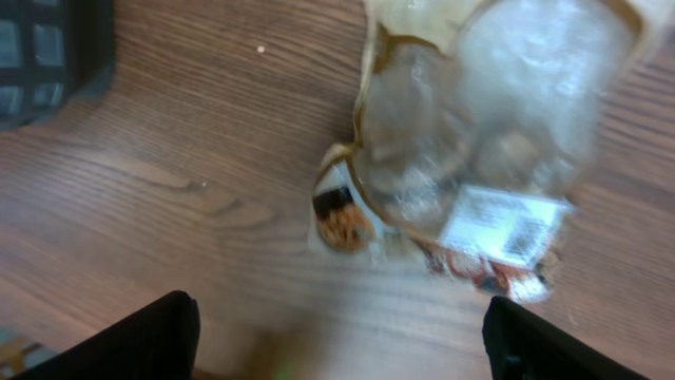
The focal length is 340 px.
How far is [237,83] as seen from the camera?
0.710 feet

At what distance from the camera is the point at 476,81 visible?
17.5 cm

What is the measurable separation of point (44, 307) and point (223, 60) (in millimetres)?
342

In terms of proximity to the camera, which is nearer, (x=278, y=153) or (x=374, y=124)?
(x=374, y=124)

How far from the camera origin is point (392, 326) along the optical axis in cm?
24.1

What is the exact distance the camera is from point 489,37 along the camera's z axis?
16.5 centimetres

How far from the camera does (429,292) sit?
22.5 cm

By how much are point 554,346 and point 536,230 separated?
0.356 ft

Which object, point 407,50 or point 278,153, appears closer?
point 407,50

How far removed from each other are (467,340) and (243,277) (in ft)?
0.551

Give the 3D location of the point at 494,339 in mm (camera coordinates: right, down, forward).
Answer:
(41, 39, 91)

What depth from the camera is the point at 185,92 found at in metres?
0.229

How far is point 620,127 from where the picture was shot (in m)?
0.166

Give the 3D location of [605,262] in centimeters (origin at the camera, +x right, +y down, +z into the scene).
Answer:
(14.8, 3.9, 18.7)

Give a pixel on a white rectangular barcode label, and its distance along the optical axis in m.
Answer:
(506,227), 0.161 m

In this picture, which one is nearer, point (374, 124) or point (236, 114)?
point (374, 124)

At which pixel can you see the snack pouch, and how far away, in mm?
(485,116), 175 mm

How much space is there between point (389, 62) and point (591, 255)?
154 millimetres

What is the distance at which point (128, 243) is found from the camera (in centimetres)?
29.1
